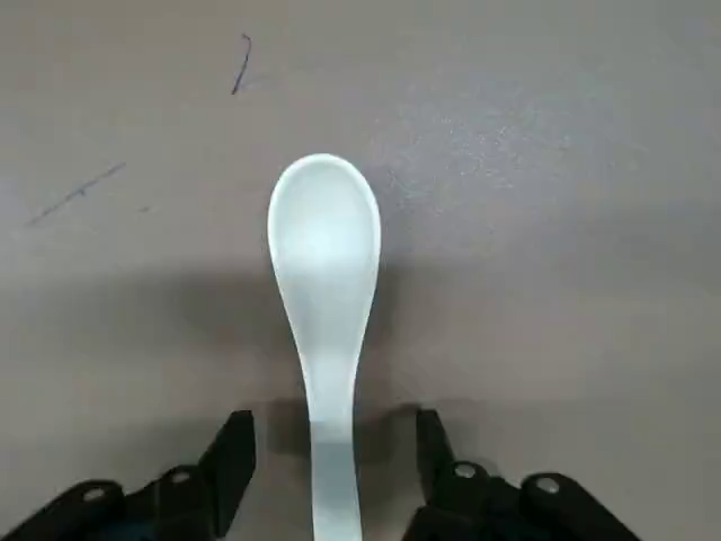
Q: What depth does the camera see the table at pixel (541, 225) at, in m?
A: 0.154 metres
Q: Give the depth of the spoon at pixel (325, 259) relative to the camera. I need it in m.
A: 0.145 metres
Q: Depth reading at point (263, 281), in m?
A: 0.158 metres
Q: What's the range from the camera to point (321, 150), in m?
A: 0.153 metres
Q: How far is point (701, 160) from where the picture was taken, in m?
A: 0.151 metres
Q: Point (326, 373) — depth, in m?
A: 0.151 metres
